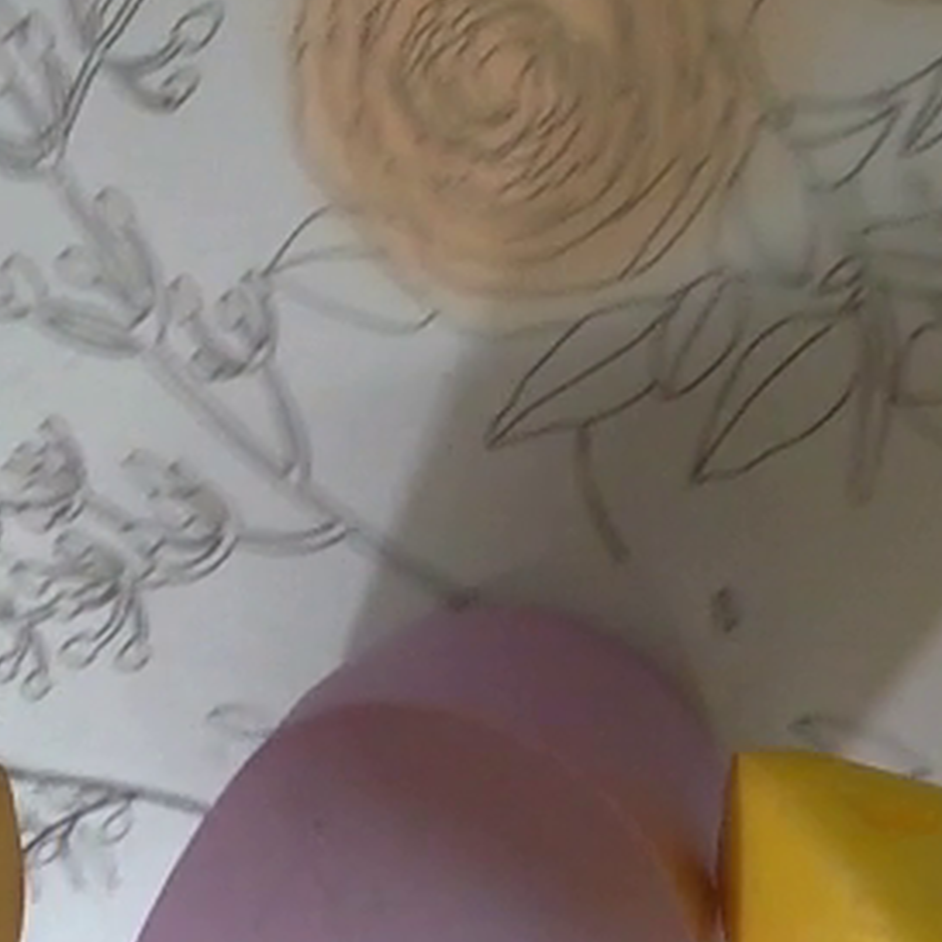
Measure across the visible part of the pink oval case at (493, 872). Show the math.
True span ≈ 4.0 cm
Edge pixels: (174, 872), (715, 872)
Span in pixels = 715 - 174 = 541 px
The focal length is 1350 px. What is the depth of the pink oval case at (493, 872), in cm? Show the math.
Distance = focal length · true span / span in pixels = 1350 · 4.0 / 541 = 10.0 cm
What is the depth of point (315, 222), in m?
0.119
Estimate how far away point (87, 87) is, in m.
0.127
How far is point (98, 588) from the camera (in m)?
0.137
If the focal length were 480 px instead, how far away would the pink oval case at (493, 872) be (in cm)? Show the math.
Distance = focal length · true span / span in pixels = 480 · 4.0 / 541 = 3.5 cm
